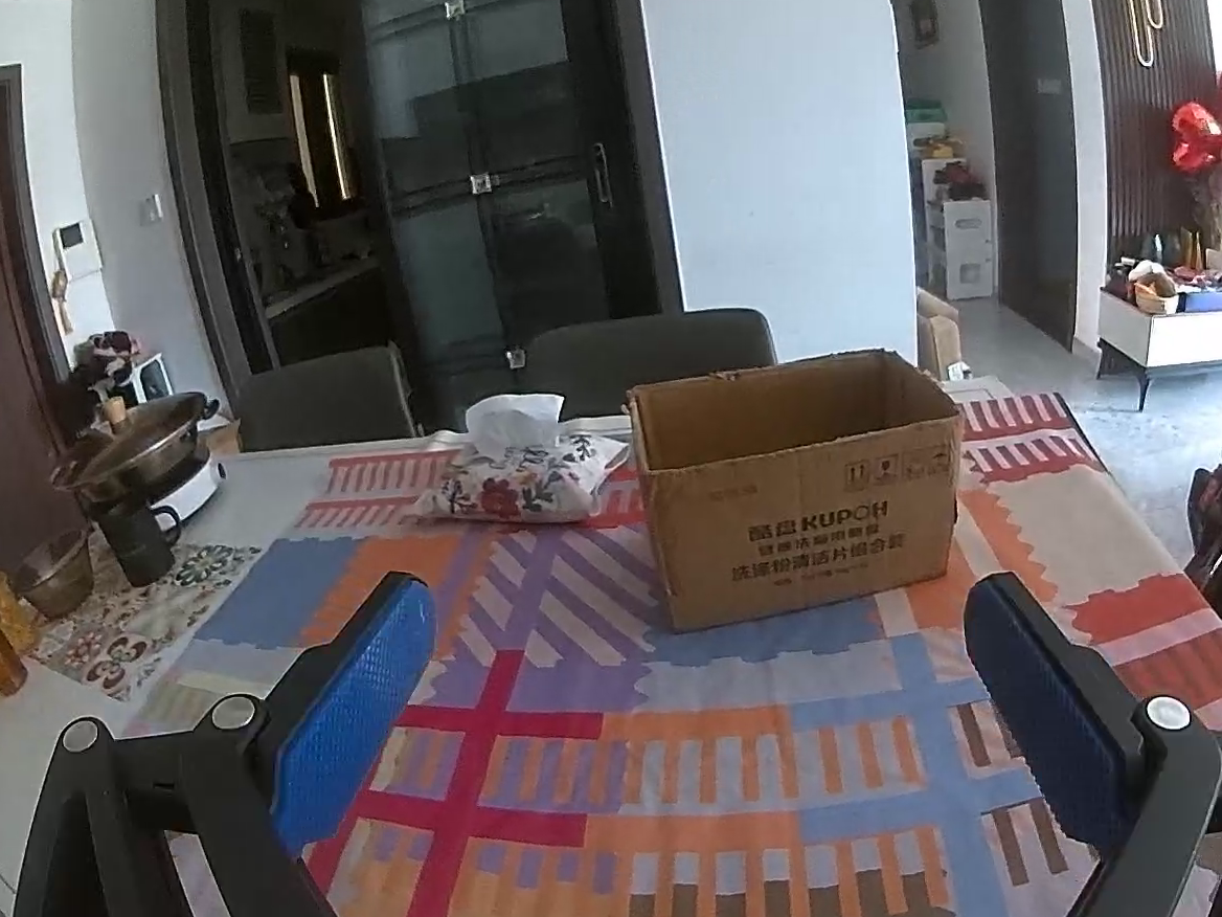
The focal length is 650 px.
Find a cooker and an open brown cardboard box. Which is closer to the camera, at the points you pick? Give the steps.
Cooker: at (149, 441), depth ≈ 64.7 cm
Open brown cardboard box: at (797, 485), depth ≈ 42.9 cm
Compare the depths: 42.9 < 64.7
Closer to the camera: open brown cardboard box
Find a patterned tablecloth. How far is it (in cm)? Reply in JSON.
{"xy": [708, 783], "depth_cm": 34.5}
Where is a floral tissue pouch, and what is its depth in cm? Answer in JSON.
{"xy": [525, 474], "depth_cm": 63.9}
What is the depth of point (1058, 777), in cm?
6.9
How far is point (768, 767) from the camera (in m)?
0.350
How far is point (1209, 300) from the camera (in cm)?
186.1
